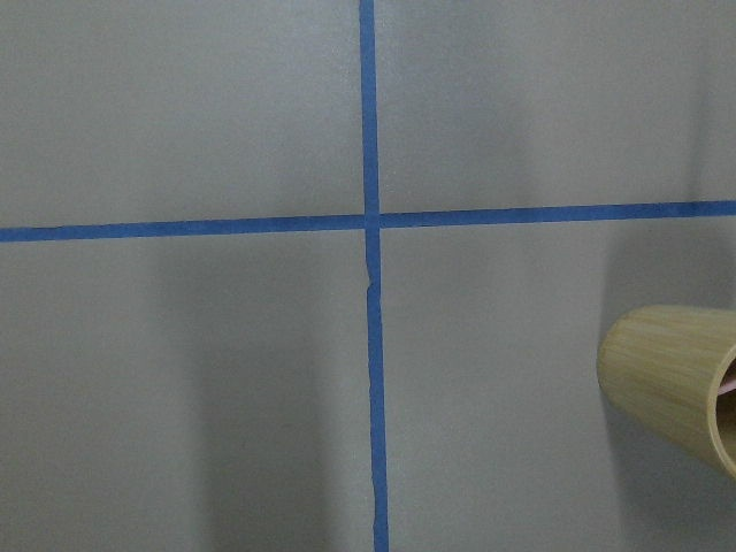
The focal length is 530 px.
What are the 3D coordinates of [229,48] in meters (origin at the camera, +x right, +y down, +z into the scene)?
(-0.096, -0.155, 0.366)

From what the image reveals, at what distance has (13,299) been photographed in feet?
1.225

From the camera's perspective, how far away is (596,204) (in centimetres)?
35.7

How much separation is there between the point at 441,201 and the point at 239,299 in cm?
15.4

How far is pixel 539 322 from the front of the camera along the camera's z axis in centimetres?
35.9

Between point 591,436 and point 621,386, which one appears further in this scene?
point 591,436

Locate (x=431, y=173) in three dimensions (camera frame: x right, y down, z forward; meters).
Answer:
(0.042, -0.069, 0.361)

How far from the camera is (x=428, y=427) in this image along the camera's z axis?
362 millimetres

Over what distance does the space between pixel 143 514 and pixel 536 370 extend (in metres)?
0.290

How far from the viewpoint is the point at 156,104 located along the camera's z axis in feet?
1.208

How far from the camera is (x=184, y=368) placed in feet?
1.210

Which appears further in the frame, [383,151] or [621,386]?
[383,151]

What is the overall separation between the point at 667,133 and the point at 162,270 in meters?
0.355

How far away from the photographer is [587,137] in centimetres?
35.7

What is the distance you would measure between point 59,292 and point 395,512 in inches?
10.97

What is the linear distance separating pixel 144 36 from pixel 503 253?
0.949 ft

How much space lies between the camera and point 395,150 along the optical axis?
1.188ft

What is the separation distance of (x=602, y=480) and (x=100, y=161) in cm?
40.7

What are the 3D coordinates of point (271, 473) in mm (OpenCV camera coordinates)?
(-67, 137, 367)

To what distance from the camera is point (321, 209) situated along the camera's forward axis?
0.364 meters

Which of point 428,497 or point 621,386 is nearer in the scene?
point 621,386
